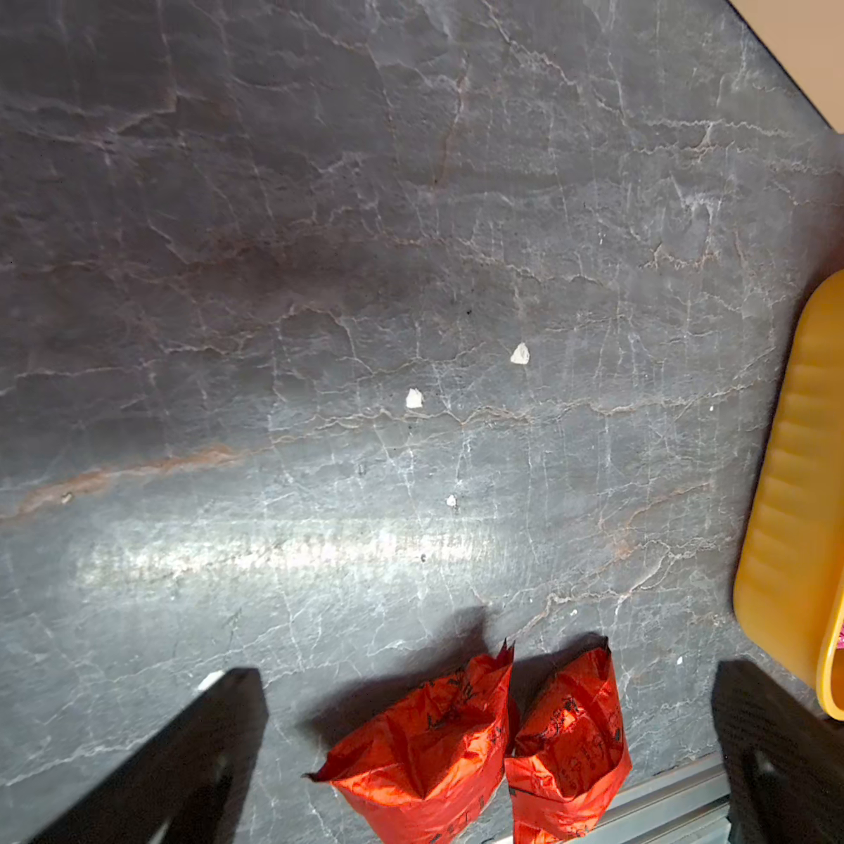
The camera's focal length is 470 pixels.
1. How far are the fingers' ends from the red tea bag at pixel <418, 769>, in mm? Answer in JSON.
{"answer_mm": 110}
